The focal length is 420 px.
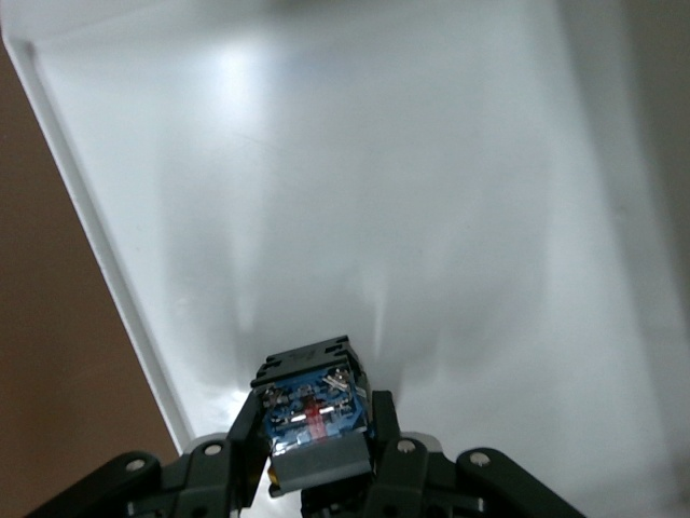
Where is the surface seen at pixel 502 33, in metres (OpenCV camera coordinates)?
(0.057, -0.083, 0.151)

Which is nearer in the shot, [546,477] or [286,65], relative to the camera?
[286,65]

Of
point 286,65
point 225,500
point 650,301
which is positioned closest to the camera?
point 225,500

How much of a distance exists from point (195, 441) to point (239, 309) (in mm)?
50

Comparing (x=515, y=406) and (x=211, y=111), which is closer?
(x=211, y=111)

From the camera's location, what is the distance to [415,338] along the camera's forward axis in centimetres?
16.9

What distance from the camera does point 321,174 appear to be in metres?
0.157

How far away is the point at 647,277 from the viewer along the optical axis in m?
0.169

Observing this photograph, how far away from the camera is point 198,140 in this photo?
0.504ft

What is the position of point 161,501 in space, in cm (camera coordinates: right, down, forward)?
(-4.6, 6.0, 10.3)

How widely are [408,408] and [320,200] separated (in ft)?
0.307

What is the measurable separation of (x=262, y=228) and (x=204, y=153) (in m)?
0.035

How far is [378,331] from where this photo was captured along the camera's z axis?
0.168 meters

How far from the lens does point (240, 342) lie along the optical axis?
167 mm

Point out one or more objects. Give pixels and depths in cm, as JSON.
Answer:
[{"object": "red button", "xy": [311, 416], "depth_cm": 13.5}]

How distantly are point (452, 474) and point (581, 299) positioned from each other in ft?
0.325

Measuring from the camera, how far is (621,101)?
15.6cm

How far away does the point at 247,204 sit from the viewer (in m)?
0.158
